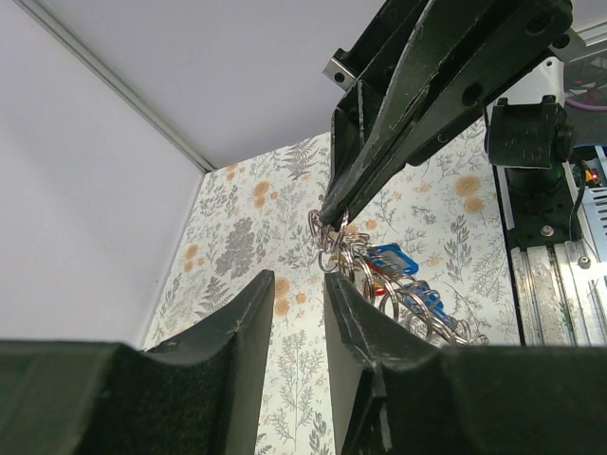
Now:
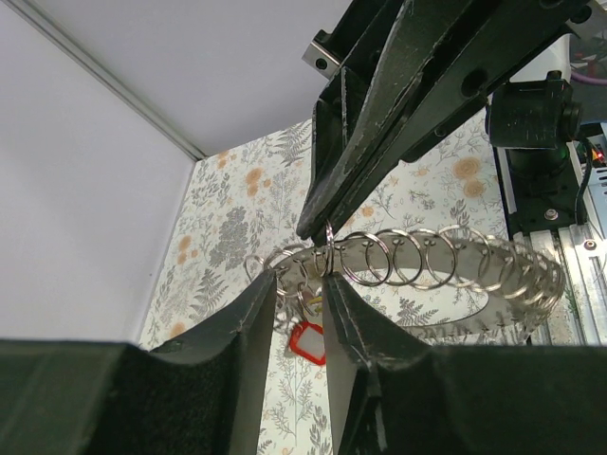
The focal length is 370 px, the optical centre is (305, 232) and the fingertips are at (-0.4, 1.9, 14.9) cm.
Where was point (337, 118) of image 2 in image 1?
[352, 124]
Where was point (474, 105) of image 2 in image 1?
[472, 115]
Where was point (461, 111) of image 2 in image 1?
[461, 119]
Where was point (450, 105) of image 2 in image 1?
[452, 112]
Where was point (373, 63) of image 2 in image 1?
[387, 76]
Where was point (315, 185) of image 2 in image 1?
[335, 180]
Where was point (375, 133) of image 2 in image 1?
[388, 134]
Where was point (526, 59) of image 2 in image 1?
[516, 77]
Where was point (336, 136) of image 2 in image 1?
[352, 140]
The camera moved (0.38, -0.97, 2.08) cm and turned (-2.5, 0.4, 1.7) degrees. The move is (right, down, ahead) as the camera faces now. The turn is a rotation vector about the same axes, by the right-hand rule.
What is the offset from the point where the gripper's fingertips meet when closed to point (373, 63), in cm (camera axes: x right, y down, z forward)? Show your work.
Match in image 1: (387, 76)
Lens distortion: small
With the camera's turn undone = (387, 76) rotated by (2.5, -0.4, -1.7) degrees = (381, 54)
Disparity in y = 54 - 63 = -9 px, too small to triangulate
Depth by eye ≈ 15.9 cm
Right of the camera = (x - centre x) · depth / focal length = (373 - 305) · 15.9 / 370 = 2.9 cm
Down from the camera = (y - centre y) · depth / focal length = (63 - 232) · 15.9 / 370 = -7.3 cm
Offset = (right, down, depth) - fingertips = (2.9, -7.3, 15.9) - (-0.4, 1.9, 14.9) = (3.3, -9.2, 1.0) cm
Between the fingers? no
